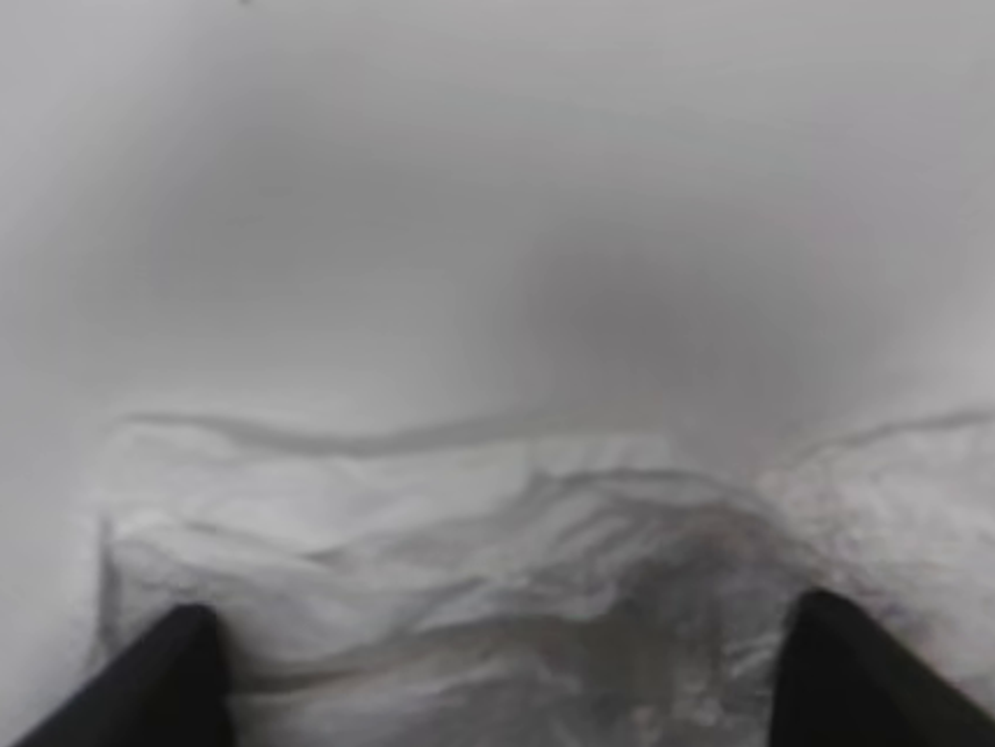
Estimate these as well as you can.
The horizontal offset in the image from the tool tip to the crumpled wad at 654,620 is 15 millimetres right.
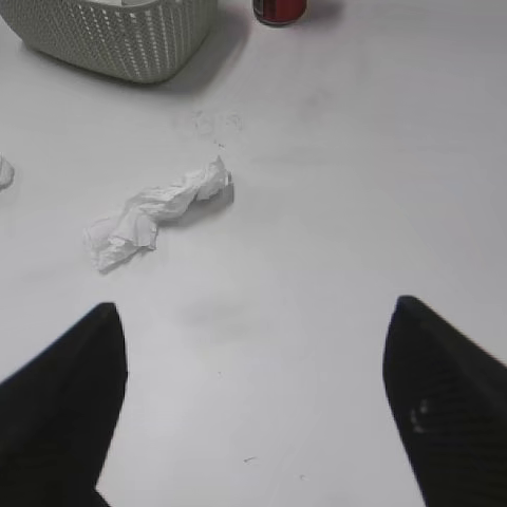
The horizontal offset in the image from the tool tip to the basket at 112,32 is 109 millimetres left.
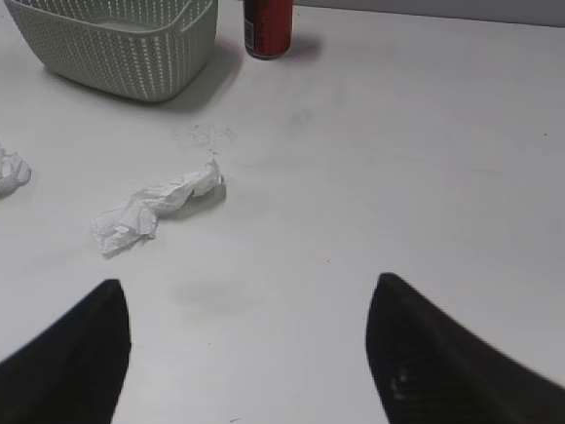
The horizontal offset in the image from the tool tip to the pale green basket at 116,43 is 117 millimetres left.
